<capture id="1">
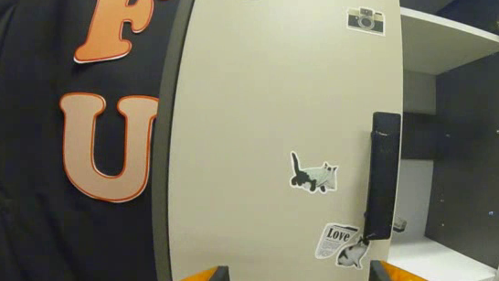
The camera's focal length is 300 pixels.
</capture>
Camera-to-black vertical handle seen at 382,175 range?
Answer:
Somewhere near 10.1 in.
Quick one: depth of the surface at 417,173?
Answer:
23.9 in from the camera.
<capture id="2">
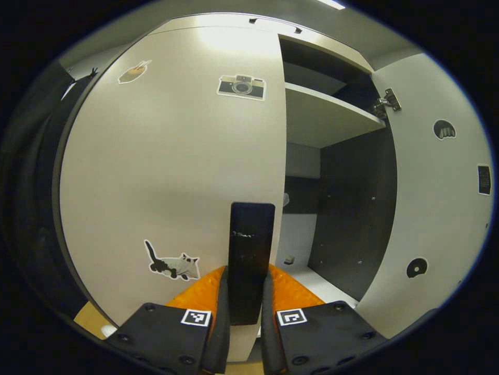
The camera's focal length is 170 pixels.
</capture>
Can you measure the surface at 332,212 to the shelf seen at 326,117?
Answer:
Approximately 11.6 in.
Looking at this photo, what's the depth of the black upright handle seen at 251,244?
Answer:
About 4.4 in.
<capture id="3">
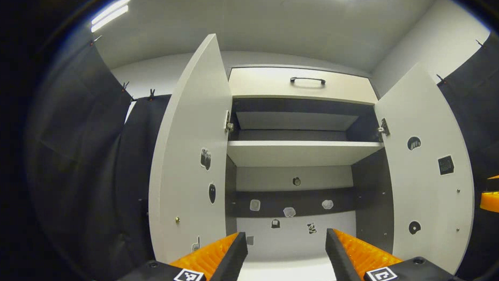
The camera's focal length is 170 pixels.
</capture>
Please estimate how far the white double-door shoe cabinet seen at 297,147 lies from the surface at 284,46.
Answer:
About 77.4 in, straight-line.
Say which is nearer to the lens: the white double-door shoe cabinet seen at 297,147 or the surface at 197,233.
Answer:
The surface at 197,233, I think.
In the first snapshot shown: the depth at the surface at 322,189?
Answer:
That's 11.7 in.
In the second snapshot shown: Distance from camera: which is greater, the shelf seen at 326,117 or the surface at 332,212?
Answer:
The surface at 332,212.
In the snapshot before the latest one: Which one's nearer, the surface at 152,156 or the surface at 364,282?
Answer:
the surface at 152,156
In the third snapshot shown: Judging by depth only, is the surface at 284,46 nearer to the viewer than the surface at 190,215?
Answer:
No.
